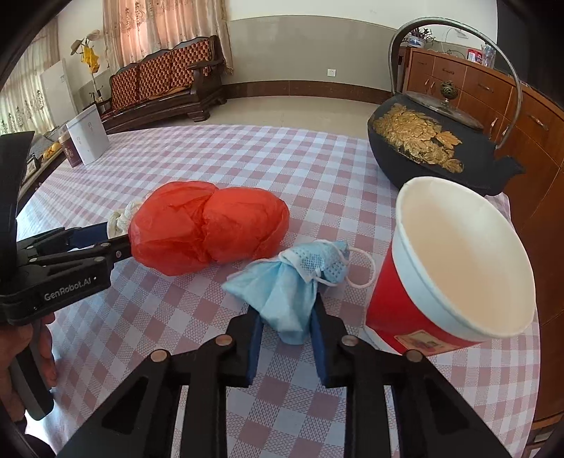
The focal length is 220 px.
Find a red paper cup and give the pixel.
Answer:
(454,271)

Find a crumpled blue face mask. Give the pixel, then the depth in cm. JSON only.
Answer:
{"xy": [292, 282], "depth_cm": 10.3}

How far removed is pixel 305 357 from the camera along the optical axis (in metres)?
0.108

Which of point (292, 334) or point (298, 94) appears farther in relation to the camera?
point (298, 94)

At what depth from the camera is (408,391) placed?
0.150 feet

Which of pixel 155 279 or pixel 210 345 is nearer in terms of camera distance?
pixel 210 345

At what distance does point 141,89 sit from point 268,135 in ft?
8.696

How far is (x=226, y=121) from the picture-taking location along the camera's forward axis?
155.1 cm

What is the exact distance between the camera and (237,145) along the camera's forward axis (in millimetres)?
266

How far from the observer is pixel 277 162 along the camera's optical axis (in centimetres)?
23.2

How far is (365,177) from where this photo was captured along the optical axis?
0.208m

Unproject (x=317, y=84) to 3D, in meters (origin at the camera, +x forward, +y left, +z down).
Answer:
(1.808, -0.344, -1.672)

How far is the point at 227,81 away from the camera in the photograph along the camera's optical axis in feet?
5.996

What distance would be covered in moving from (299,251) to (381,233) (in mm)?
88

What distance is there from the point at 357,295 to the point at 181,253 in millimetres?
109

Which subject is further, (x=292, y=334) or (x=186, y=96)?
(x=186, y=96)

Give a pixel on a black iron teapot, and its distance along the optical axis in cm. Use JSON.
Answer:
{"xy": [433, 148], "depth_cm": 12.3}

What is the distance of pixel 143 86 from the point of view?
1.580 meters

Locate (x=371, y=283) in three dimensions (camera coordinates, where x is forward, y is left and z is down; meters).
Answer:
(0.135, -0.058, 0.027)

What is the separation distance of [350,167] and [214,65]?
219.9 cm
